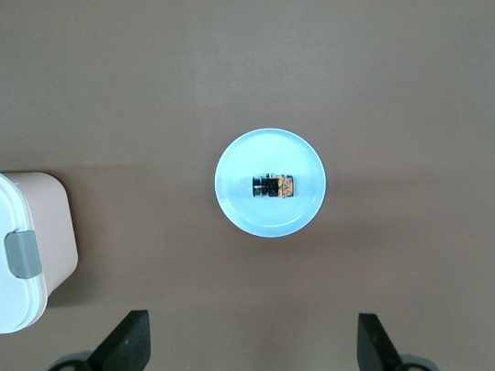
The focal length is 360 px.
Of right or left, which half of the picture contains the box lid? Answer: left
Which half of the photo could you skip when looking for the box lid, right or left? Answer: right
